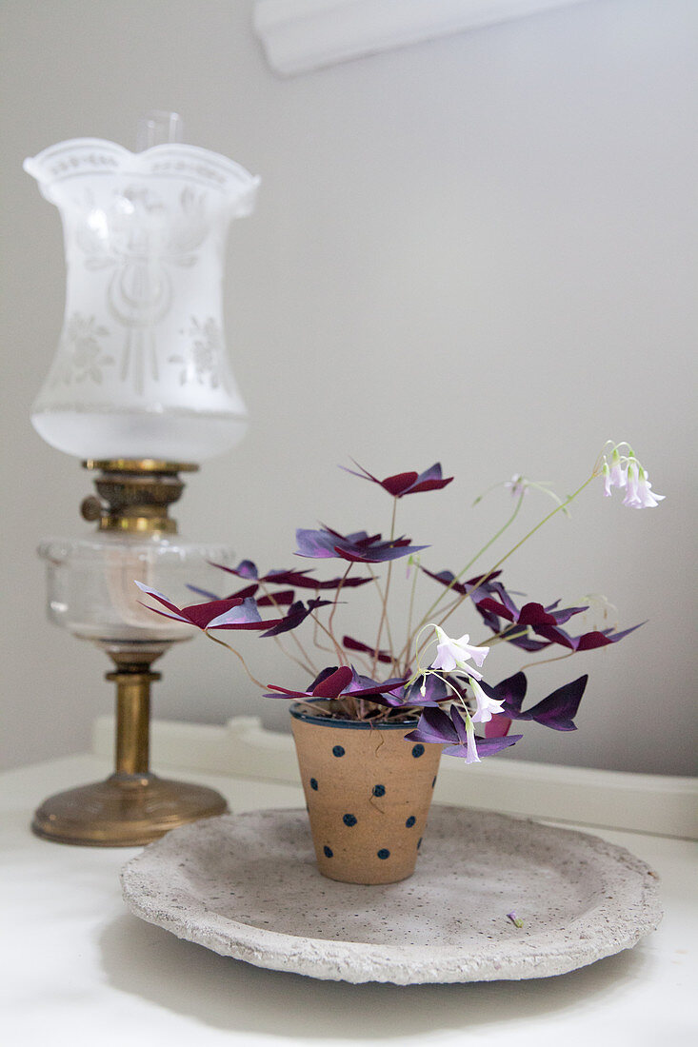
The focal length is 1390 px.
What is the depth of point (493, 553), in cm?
118.5
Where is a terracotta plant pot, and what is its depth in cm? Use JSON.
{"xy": [365, 795], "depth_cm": 86.4}
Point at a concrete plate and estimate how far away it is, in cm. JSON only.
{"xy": [403, 919], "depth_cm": 82.6}
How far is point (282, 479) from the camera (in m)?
1.314
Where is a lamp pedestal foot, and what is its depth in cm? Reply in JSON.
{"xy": [130, 781], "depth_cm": 108.8}
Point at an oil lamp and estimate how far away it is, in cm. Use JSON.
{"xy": [134, 427], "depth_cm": 105.8}
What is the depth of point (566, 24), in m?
1.163
